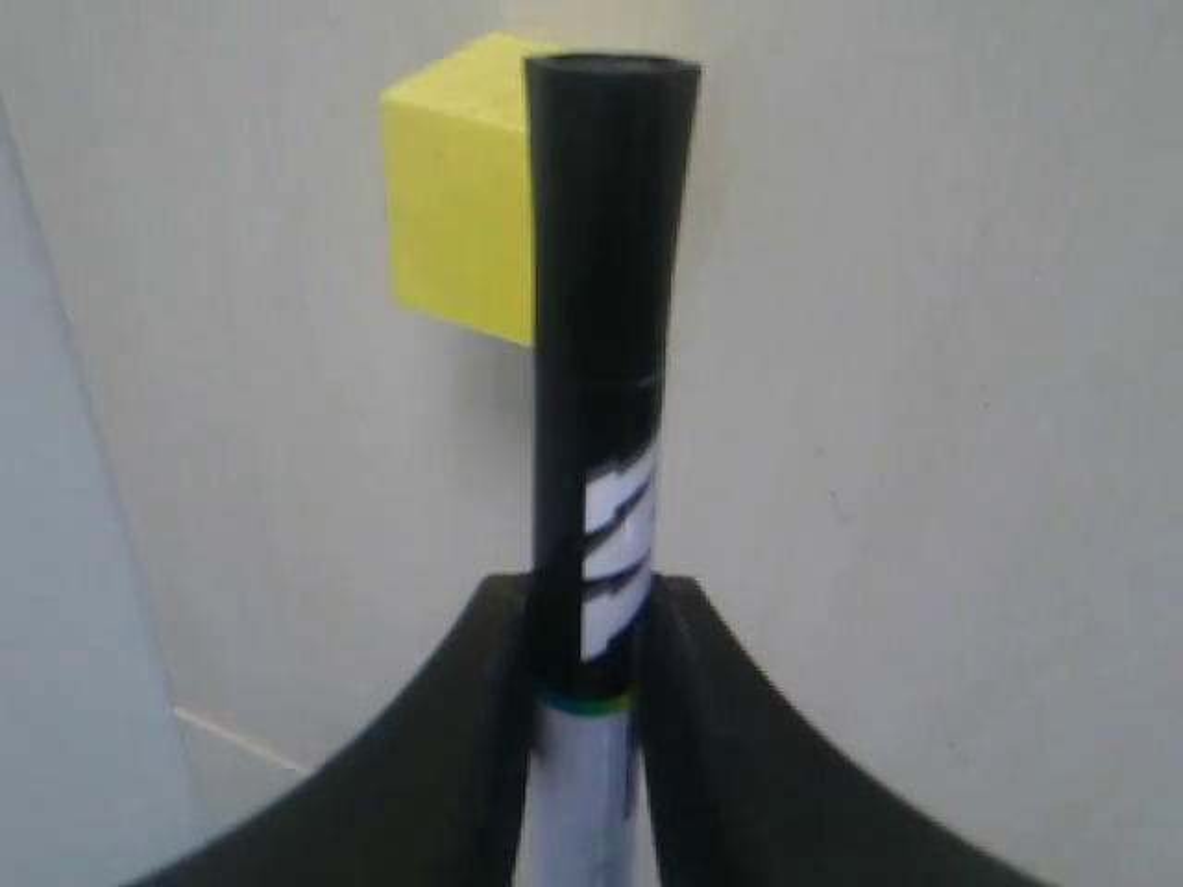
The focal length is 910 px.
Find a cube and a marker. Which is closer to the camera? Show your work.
Cube: pixel (459, 206), depth ≈ 22.5 cm
Marker: pixel (601, 370), depth ≈ 8.6 cm
Depths: 8.6 < 22.5
Closer to the camera: marker
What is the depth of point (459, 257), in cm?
23.5
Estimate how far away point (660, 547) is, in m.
0.353
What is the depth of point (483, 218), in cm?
22.4
